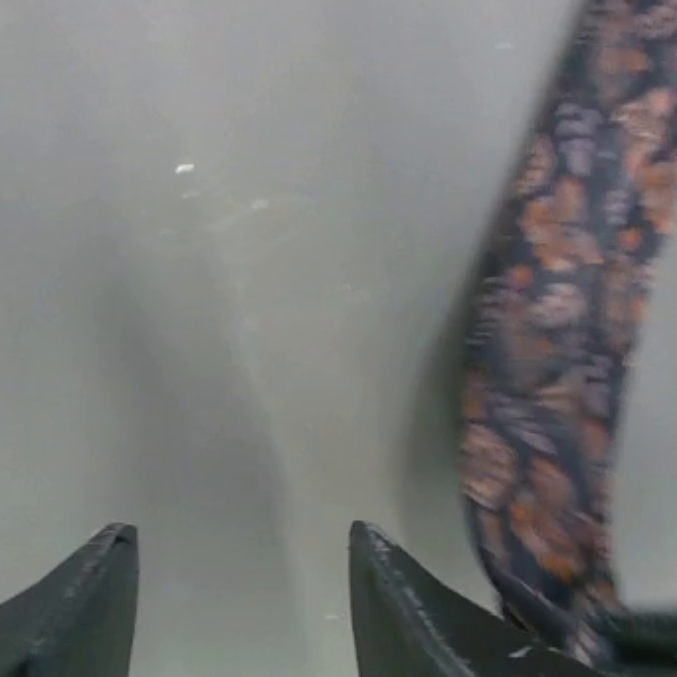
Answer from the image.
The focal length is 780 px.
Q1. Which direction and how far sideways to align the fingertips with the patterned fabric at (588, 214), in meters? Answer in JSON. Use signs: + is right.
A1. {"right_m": 0.099}

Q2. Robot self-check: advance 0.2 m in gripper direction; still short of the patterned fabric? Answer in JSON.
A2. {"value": false}

